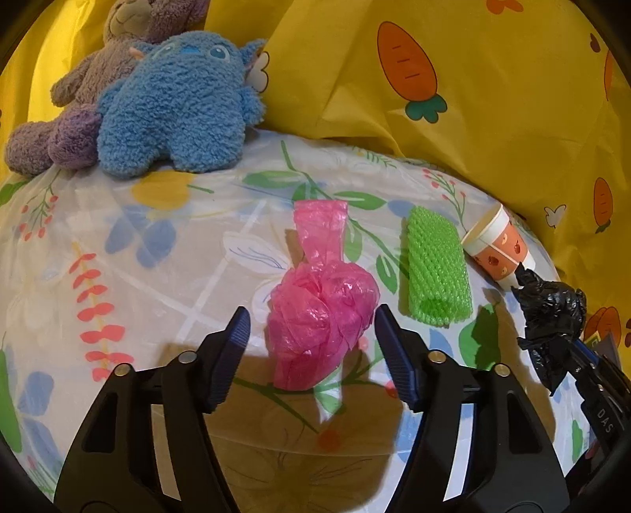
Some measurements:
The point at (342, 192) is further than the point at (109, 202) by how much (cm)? 8.1 cm
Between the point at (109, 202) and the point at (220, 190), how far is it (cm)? 11.1 cm
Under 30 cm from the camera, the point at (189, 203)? Yes
